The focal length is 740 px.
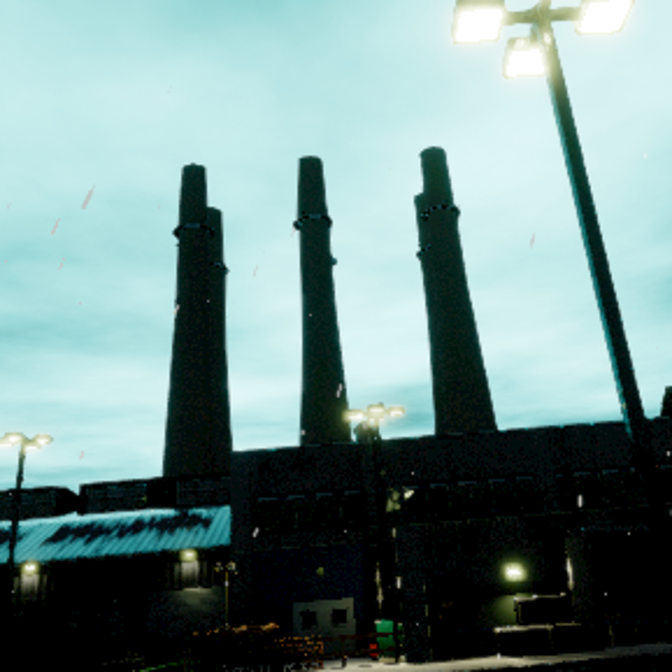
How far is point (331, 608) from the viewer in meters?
38.6

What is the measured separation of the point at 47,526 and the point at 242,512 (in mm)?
14470

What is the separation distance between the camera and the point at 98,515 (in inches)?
1964

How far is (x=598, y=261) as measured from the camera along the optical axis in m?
8.71

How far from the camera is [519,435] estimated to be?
4072 cm

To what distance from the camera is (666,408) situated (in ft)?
199

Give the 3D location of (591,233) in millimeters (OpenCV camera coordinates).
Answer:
(3098, -1265, 8815)

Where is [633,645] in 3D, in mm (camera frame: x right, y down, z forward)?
(11524, 11710, 29923)

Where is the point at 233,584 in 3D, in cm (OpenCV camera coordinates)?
(-501, 1212, 3885)

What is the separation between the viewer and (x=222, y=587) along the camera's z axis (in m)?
46.4

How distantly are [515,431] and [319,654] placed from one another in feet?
52.8

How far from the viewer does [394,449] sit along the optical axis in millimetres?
40563

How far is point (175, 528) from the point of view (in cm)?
4427

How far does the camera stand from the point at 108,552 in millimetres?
41341
